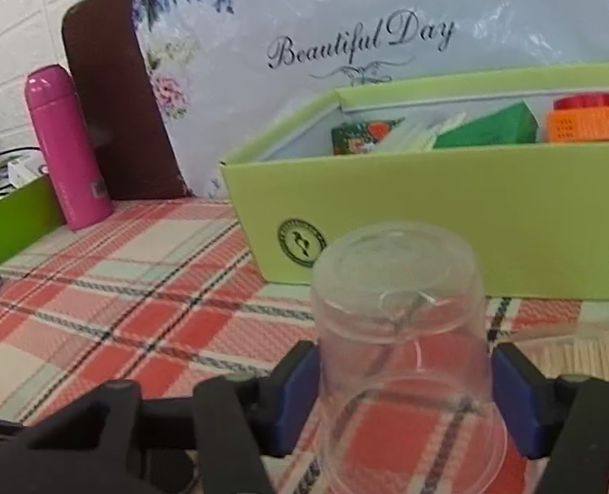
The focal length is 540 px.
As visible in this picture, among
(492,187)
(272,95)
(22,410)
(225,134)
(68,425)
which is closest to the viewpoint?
(68,425)

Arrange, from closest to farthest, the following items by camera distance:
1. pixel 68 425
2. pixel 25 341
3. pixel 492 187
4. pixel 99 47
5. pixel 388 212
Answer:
pixel 68 425, pixel 492 187, pixel 388 212, pixel 25 341, pixel 99 47

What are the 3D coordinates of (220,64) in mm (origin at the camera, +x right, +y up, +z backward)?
(-84, 171, -492)

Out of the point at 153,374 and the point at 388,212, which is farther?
the point at 153,374

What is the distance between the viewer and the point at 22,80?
723 mm

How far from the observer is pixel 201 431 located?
80 mm

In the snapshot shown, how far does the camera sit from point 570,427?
73mm

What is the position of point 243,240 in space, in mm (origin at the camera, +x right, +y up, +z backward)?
(-50, 5, -438)

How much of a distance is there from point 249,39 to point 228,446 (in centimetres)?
44.3

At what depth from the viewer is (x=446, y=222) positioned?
0.891ft

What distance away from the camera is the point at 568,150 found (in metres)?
0.216

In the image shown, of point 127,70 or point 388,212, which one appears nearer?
point 388,212

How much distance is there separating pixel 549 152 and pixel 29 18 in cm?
72.5

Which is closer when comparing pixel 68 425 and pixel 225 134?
pixel 68 425

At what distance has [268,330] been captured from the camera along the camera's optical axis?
1.049 feet

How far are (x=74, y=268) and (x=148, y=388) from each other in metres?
0.242

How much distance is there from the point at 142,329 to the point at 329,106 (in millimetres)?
229

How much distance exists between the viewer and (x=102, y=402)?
0.087 meters

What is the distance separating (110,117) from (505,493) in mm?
601

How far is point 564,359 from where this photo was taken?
22.3 cm

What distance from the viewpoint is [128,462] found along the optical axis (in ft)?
0.237

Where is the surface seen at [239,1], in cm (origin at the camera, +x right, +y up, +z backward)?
(-6.5, 21.7, -44.8)

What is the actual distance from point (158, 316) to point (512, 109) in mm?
268
